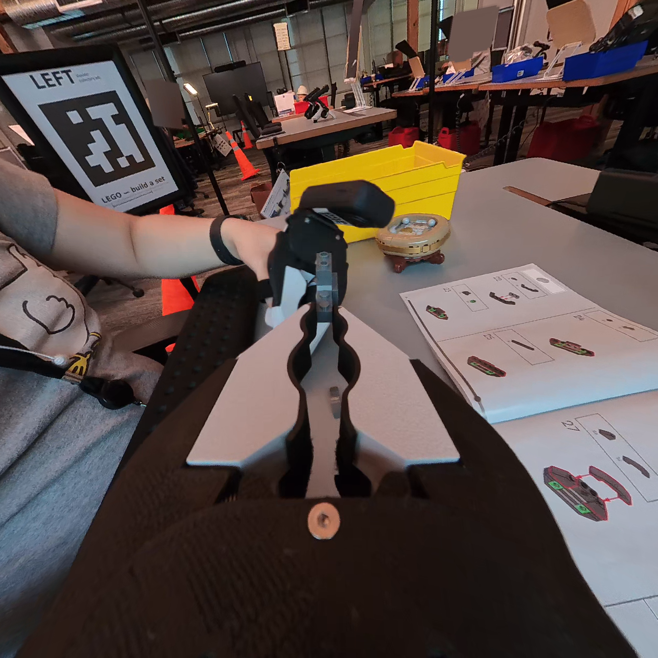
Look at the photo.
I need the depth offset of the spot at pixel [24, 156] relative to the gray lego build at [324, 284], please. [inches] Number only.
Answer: 52
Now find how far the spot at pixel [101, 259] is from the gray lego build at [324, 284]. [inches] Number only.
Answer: 16
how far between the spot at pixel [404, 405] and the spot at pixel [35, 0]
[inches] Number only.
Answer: 307
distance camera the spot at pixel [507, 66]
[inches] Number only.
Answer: 83
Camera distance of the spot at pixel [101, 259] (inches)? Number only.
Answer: 15
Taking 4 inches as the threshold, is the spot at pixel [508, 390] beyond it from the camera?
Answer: Yes.
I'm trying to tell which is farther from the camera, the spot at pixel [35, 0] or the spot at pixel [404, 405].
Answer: spot at pixel [35, 0]
